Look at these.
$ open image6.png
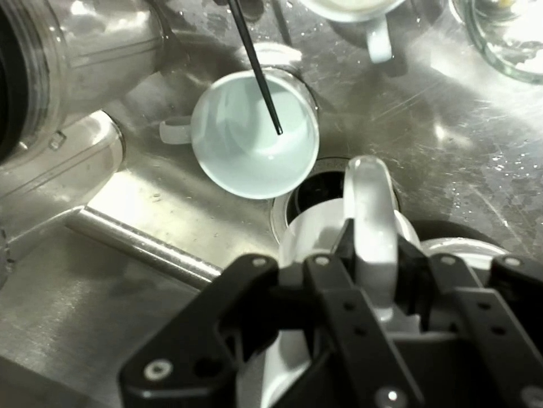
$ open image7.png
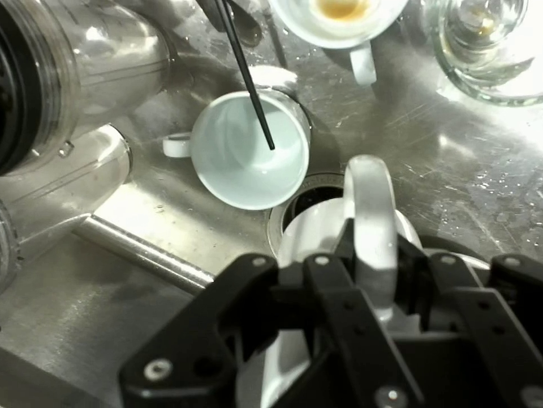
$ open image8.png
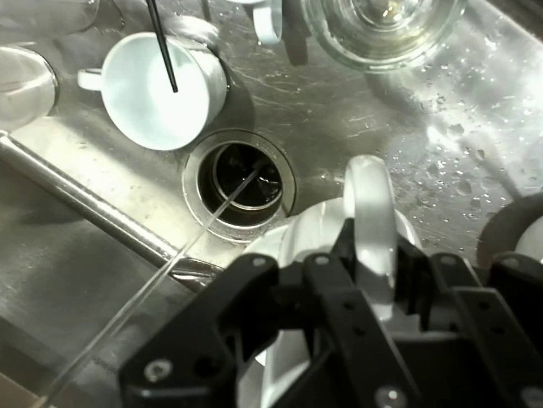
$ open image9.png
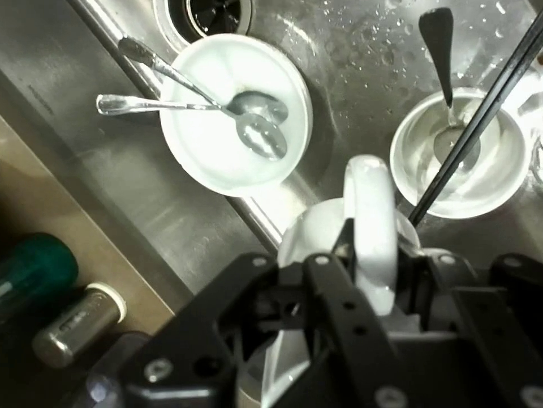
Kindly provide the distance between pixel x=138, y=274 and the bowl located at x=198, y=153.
15.3 centimeters
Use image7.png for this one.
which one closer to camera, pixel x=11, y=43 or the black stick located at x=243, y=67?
pixel x=11, y=43
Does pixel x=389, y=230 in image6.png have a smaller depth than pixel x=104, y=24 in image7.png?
yes
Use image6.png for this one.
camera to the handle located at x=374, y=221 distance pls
14.4 centimeters
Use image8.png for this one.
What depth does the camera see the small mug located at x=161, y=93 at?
37.7 centimeters
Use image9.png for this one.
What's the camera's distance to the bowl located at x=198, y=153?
46.7 centimeters
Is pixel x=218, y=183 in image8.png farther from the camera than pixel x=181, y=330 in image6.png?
yes
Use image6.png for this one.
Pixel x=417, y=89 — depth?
31.1 centimeters
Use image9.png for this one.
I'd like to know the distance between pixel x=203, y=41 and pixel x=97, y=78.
14.3 centimeters
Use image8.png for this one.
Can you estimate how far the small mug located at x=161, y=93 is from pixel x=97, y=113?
8.4 centimeters
